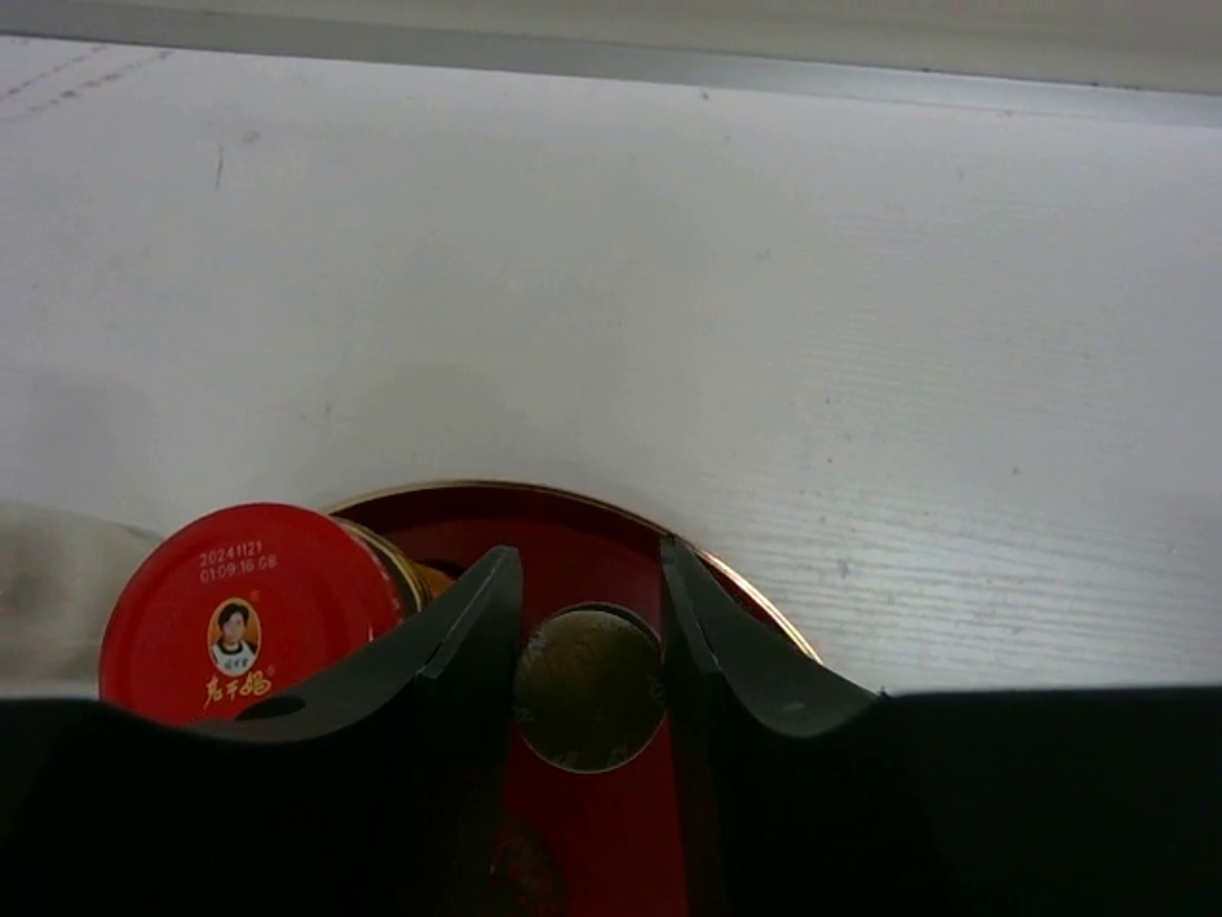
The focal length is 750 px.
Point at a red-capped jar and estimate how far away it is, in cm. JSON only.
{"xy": [260, 593], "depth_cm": 15.8}
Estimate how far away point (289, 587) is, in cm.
15.8
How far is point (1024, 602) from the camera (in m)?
0.278
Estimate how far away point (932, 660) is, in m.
0.276
